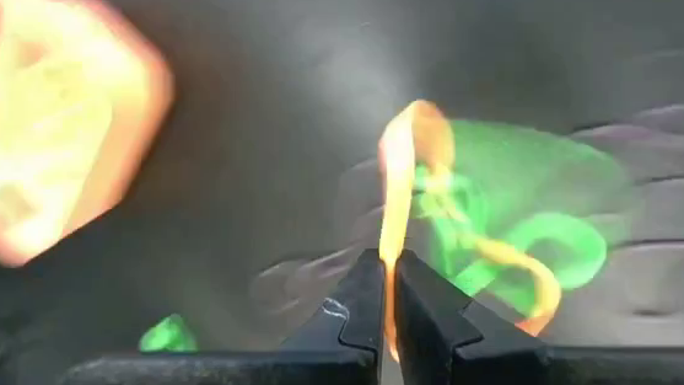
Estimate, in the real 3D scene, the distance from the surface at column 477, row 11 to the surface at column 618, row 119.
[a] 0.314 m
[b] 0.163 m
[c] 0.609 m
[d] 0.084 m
d
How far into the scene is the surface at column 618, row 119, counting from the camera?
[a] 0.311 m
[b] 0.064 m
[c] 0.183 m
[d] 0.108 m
c
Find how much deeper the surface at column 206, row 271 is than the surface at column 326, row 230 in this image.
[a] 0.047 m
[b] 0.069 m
a
